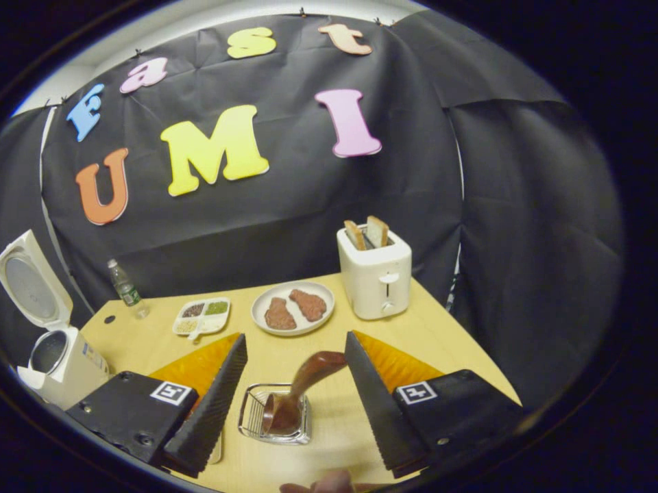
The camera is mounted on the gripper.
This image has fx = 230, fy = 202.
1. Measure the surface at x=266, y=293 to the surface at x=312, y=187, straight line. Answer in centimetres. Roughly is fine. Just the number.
38
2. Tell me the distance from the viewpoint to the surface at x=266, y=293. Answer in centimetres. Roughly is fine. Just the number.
53
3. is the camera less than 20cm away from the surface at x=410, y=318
no
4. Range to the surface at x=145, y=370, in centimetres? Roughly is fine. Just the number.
27
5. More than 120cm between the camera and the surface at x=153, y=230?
no
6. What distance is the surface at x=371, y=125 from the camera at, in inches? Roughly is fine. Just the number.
25
